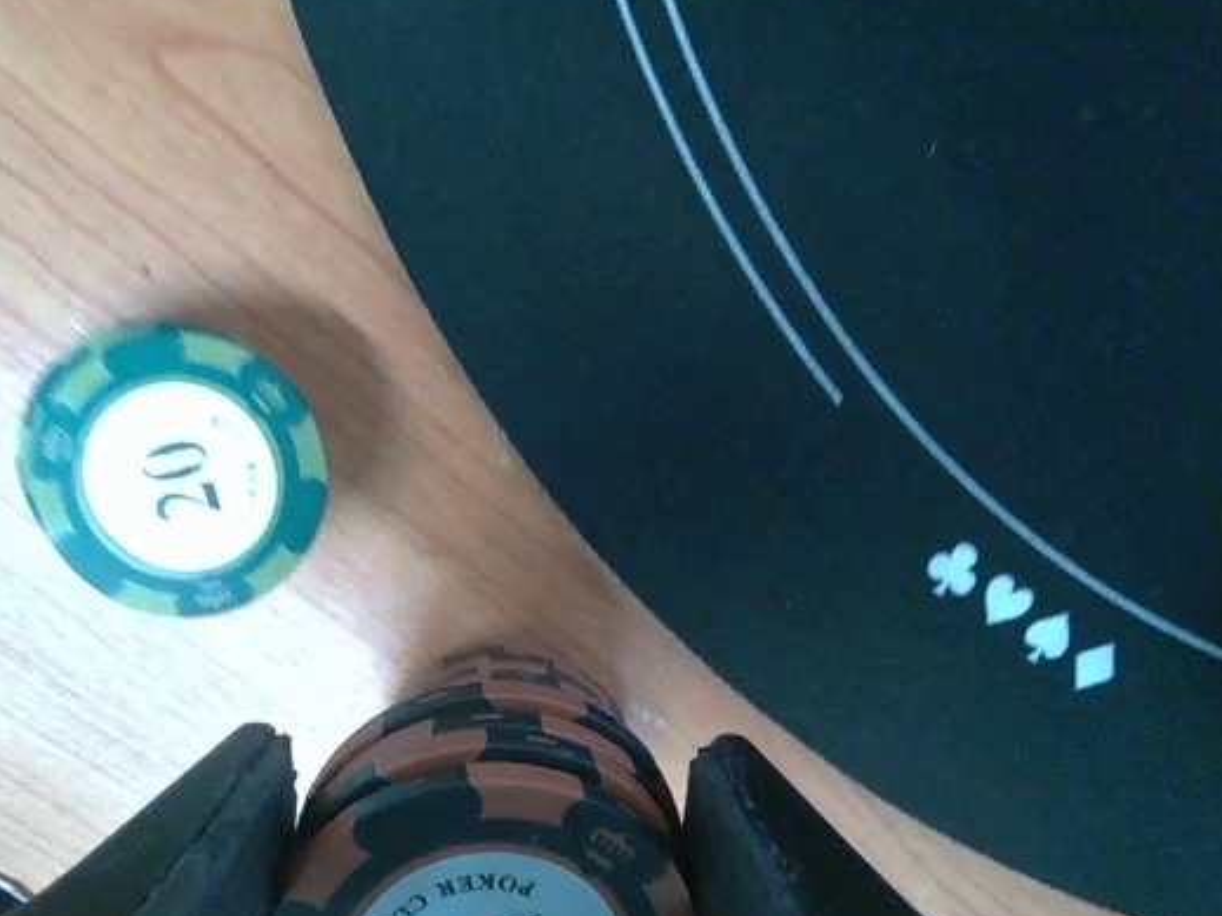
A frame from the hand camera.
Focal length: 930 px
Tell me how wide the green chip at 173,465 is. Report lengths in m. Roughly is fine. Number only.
0.04
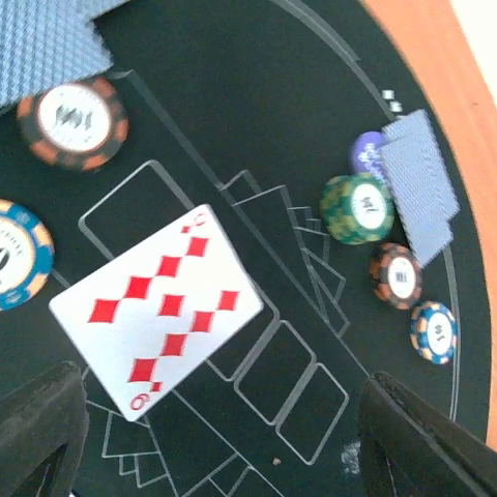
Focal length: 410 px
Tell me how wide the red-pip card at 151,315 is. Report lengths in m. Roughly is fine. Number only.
0.09
